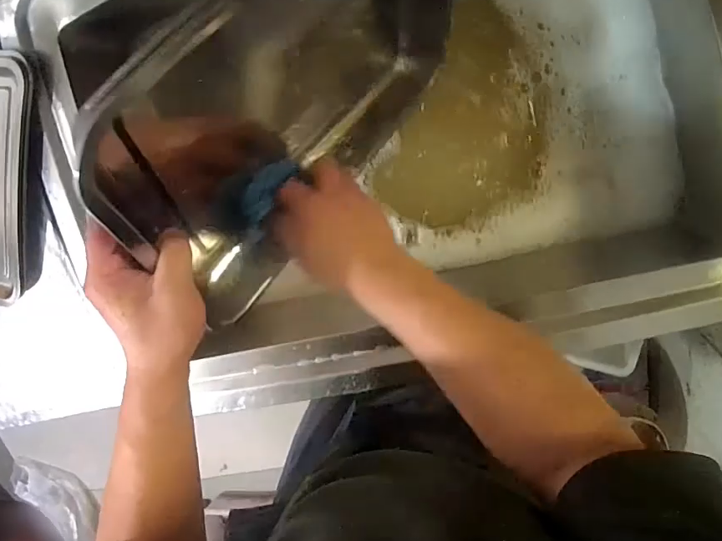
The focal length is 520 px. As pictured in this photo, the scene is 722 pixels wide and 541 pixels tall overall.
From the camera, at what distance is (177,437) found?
328 millimetres

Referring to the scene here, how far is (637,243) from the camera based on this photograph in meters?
0.625

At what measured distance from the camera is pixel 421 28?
1.663 feet

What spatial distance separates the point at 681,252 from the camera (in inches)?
24.56

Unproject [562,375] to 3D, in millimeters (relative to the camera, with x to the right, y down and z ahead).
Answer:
(144, 70, 341)

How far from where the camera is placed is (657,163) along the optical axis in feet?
1.912

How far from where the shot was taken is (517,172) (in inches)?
23.90

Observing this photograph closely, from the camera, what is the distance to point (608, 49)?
0.542 metres

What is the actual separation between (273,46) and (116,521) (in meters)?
0.666

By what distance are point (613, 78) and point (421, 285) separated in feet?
1.340

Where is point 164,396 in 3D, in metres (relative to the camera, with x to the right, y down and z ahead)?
(-0.130, 0.082, 0.316)

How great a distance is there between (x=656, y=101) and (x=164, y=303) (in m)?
0.609

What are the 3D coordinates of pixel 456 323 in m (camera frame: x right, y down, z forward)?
(0.069, 0.037, 0.365)

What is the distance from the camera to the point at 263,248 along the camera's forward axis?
1.521 ft

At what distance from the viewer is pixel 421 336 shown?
0.377 m

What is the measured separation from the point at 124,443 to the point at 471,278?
1.493 feet
